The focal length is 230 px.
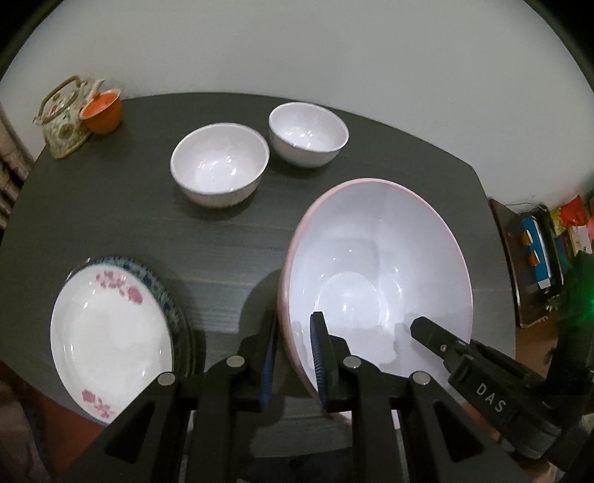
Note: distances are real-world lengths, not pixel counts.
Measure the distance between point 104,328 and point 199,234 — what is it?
159 millimetres

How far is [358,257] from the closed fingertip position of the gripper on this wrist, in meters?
0.082

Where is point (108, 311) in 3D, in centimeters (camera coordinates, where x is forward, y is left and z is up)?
(17.9, 19.7, -6.3)

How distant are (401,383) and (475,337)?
35.8 centimetres

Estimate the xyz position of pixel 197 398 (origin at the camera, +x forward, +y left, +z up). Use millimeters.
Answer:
(62, 33, -50)

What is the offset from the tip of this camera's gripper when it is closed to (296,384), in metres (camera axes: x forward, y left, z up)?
(0.078, -0.004, -0.102)

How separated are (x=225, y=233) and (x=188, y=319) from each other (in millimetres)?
106

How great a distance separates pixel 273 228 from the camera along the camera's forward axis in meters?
0.270

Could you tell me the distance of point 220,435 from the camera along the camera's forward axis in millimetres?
43

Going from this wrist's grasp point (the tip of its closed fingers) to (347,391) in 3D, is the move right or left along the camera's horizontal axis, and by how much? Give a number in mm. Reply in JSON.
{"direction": "right", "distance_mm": 19}

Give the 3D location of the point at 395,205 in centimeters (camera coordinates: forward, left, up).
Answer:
(16.1, -7.8, 3.6)

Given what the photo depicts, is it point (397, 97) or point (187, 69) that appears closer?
point (187, 69)

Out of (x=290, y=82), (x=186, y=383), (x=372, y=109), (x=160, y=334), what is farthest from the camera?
(x=372, y=109)

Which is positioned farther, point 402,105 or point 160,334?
point 402,105

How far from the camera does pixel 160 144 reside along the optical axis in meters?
0.284

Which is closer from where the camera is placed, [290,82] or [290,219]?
[290,219]

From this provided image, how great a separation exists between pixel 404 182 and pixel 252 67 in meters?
0.352

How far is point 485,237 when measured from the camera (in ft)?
1.235

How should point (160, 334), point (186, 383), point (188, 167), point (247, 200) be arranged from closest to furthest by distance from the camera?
point (186, 383), point (160, 334), point (188, 167), point (247, 200)

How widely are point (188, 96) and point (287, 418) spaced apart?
0.542 metres

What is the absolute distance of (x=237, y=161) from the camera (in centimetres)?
27.7

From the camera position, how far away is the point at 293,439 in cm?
18.4

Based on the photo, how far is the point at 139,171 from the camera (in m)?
0.260

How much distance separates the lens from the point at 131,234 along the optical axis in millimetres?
228

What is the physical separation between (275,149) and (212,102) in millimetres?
196

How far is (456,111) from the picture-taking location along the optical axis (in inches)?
13.80

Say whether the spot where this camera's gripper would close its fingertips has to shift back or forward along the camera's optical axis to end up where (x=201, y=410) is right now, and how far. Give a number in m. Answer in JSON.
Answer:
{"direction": "back", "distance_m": 0.079}
